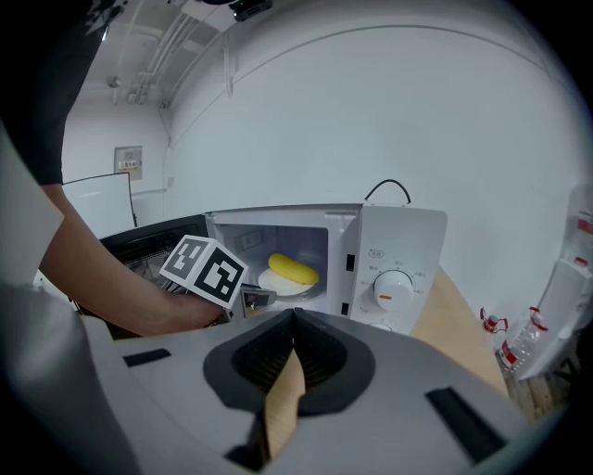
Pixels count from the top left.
In terms of distance to the camera, between point (342,230) and point (417,221) the larger belongs to point (342,230).
Point (182,276) lies at roughly 12 cm from the camera.
Point (198,271) sits 13 cm from the camera.
Between point (185,178) and point (312,205), the nearer to the camera turns out to be point (312,205).
The segment joining point (185,178) and point (417,221) has a length of 207 cm.
The distance of point (342,230) from point (182,276) is about 18 cm.
The distance of point (297,238) from point (312,205) is about 34 cm.
